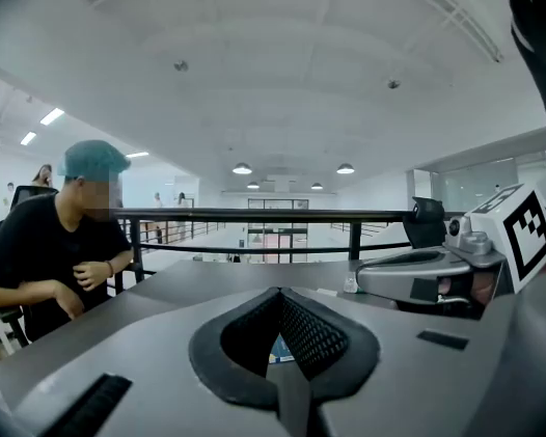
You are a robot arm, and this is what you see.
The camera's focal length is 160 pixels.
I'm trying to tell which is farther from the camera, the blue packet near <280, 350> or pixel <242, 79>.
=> pixel <242, 79>
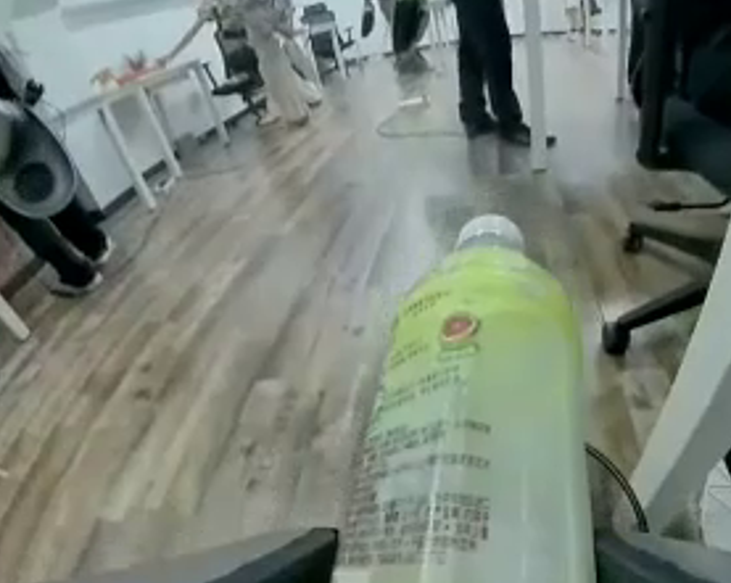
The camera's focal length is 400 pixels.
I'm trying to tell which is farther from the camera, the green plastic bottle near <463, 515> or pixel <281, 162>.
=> pixel <281, 162>
